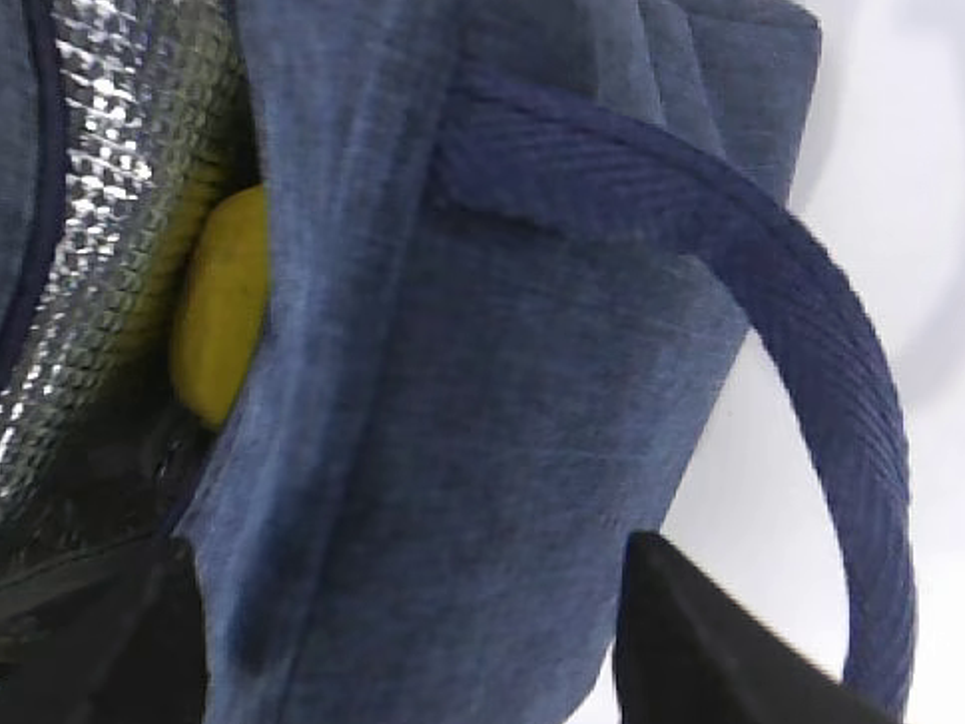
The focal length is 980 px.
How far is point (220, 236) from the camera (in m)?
0.23
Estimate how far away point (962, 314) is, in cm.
24.9
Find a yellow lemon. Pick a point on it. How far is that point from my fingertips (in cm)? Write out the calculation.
Where the fingertips would meet: pixel (401, 603), depth ≈ 12.1 cm
Yellow lemon: pixel (224, 306), depth ≈ 23.2 cm
Ahead = object depth − fingertip depth = 23.2 − 12.1 = 11.1 cm
Right of the fingertips ≈ -4.3 cm
Down from the fingertips ≈ -4.7 cm
Straight-line distance = √(ahead² + right² + down²) = √(11.1² + (-4.3)² + (-4.7)²) = 12.8 cm
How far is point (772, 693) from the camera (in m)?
0.08
